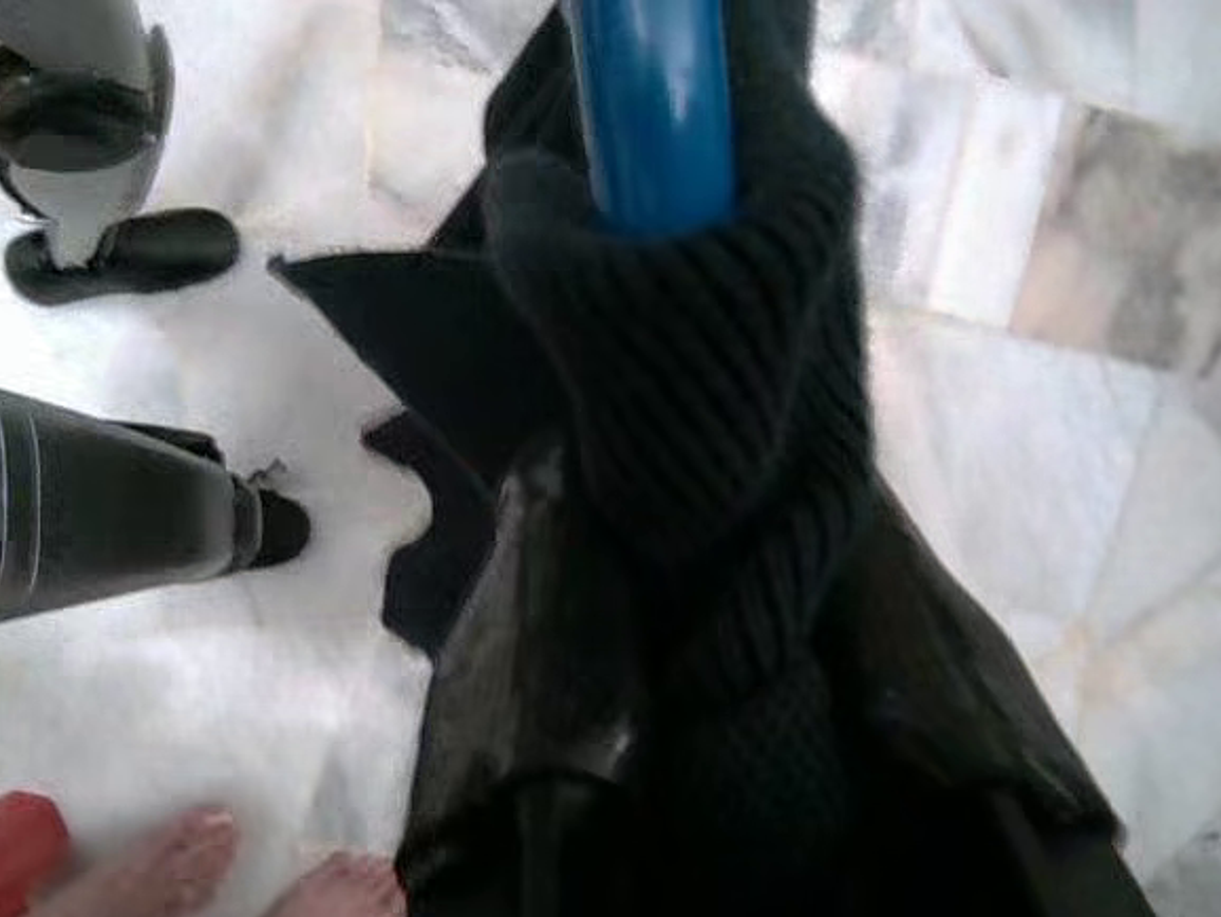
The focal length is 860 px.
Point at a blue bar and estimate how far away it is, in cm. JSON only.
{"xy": [649, 108], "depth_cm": 6.0}
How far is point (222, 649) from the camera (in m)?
0.76
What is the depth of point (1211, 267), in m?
1.04
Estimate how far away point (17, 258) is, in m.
0.70
